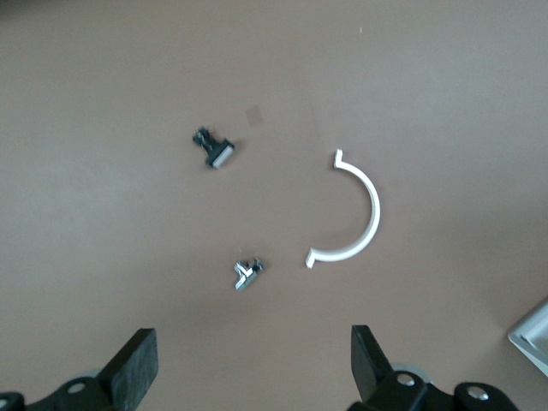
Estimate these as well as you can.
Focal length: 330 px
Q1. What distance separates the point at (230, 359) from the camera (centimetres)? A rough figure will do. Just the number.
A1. 59

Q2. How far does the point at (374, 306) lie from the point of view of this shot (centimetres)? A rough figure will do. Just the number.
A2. 56

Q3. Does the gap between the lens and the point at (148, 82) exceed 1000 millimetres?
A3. nope

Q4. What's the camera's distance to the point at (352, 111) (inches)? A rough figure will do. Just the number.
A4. 21

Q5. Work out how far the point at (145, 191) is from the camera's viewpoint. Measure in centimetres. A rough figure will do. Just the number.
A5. 56

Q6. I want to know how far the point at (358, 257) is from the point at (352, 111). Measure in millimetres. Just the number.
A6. 239

